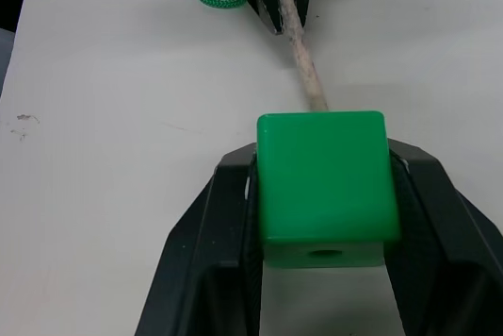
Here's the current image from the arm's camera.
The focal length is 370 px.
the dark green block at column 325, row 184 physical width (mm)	27
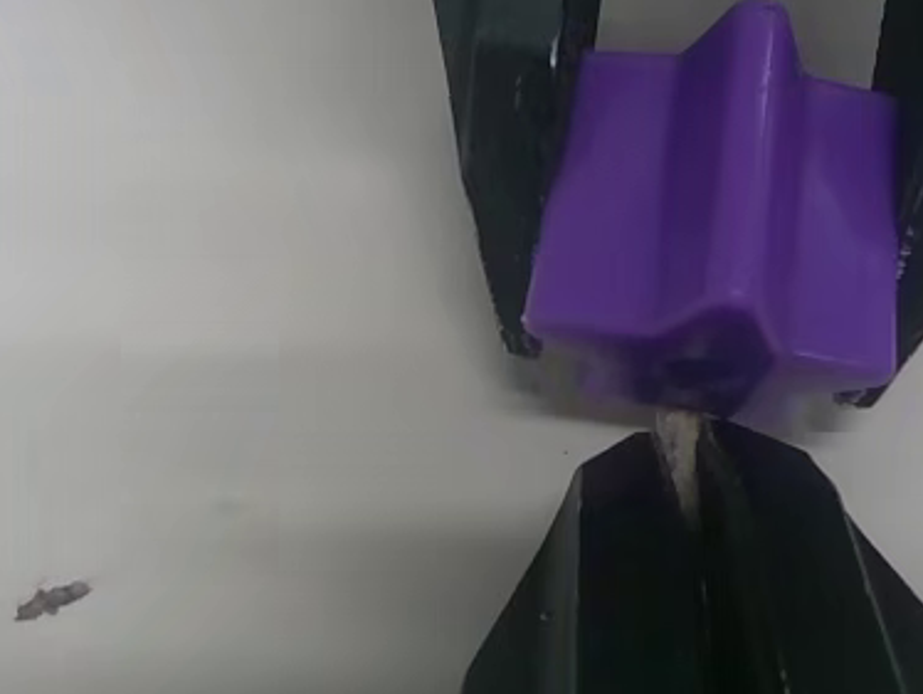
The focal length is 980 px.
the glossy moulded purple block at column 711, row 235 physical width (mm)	31
